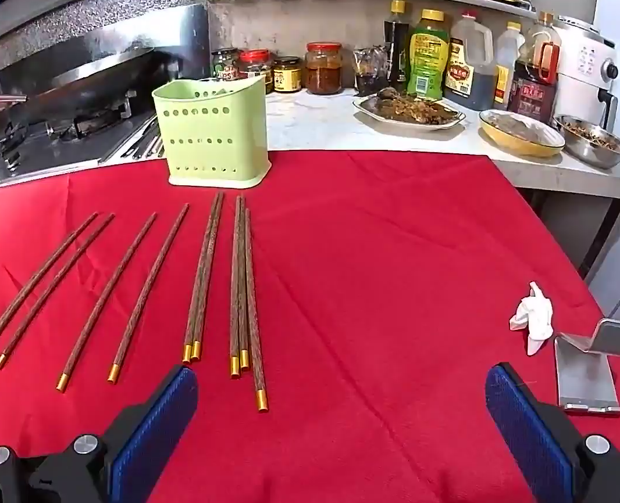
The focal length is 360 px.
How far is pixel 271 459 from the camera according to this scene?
8.07 inches

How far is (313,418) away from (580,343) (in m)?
0.219

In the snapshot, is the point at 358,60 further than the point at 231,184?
Yes

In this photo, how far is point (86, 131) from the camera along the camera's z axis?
67.8 centimetres

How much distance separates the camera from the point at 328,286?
323 mm

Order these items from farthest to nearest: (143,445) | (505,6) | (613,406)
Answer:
(505,6) → (613,406) → (143,445)

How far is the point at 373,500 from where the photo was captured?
0.181 m

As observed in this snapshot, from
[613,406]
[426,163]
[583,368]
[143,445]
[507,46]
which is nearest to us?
[143,445]

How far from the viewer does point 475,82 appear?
743 mm

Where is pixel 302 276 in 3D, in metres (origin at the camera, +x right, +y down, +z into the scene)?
(-0.007, 0.023, 0.333)

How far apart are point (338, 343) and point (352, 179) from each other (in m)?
0.265

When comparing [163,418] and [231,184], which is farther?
[231,184]

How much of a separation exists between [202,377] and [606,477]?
26.0 cm

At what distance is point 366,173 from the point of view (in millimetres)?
484

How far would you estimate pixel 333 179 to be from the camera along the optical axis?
47.3 centimetres

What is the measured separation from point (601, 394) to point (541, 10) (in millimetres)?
1011

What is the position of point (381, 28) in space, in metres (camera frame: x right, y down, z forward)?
(0.170, -0.573, 0.775)

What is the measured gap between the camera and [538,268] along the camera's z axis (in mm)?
332

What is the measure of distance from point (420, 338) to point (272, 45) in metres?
0.835

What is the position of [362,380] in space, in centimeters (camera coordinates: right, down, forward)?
(3.8, 9.4, 24.9)

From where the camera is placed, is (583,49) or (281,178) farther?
(583,49)

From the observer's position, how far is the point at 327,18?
2.517 feet

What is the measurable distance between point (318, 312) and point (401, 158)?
32.5cm
